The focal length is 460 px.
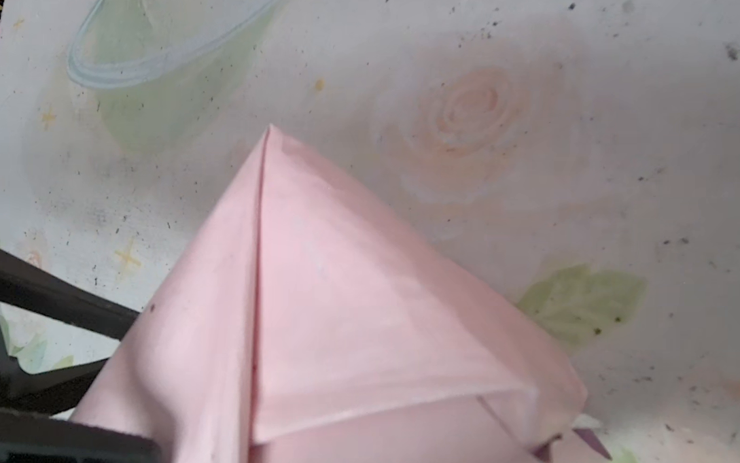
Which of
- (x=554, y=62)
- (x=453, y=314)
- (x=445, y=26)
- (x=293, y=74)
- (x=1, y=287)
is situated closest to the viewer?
(x=453, y=314)

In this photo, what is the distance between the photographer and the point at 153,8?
358 mm

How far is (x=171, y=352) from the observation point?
0.098m

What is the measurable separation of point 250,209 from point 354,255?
2.8 centimetres

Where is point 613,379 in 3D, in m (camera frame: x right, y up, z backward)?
(0.088, -0.053, -0.177)

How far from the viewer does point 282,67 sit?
286mm

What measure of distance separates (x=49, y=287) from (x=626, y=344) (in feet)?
0.654

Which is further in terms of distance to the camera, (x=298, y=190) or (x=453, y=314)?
(x=298, y=190)

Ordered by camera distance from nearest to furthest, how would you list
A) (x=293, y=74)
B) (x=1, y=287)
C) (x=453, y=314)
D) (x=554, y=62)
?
1. (x=453, y=314)
2. (x=1, y=287)
3. (x=554, y=62)
4. (x=293, y=74)

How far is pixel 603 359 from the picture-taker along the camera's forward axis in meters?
0.180

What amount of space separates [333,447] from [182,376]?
0.134ft

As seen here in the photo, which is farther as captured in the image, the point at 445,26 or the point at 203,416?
the point at 445,26

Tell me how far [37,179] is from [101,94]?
0.105 meters

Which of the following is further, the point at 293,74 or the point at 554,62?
the point at 293,74

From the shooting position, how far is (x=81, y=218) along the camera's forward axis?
0.349 meters

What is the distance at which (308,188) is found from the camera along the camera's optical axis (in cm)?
9.4

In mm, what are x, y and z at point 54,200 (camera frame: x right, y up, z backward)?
(-276, 26, -373)

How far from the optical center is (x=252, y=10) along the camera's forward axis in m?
0.307

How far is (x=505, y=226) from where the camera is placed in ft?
0.682

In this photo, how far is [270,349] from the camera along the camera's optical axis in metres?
0.085

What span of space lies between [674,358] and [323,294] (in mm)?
147

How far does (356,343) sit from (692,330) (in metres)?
0.146

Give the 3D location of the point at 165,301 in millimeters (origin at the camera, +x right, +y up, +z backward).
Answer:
(-50, -16, -104)
